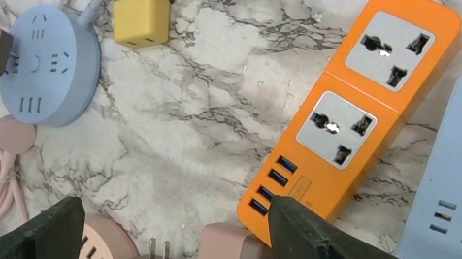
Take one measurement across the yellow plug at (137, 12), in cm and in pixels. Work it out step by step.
Real size ≈ 4.4 cm
Opposite edges: (114, 12), (169, 12)
Apparent size = 169 − 114 = 55 px
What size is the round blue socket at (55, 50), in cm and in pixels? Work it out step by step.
Real size ≈ 10.0 cm
Opposite edges: (37, 124), (65, 11)
Apparent size = √((65 − 37)² + (124 − 11)²) = 116 px
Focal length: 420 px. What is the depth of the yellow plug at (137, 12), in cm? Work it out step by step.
Depth = focal length × real size ÷ apparent size = 420 × 4.4 ÷ 55 = 33.6 cm
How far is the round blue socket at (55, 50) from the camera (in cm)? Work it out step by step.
Depth = focal length × real size ÷ apparent size = 420 × 10.0 ÷ 116 = 36.2 cm
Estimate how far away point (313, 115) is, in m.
0.242
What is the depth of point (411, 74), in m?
0.214
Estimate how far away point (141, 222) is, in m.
0.339
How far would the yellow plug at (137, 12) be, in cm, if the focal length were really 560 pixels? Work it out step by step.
Depth = focal length × real size ÷ apparent size = 560 × 4.4 ÷ 55 = 44.8 cm
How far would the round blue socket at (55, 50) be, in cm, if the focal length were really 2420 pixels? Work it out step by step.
Depth = focal length × real size ÷ apparent size = 2420 × 10.0 ÷ 116 = 208.6 cm
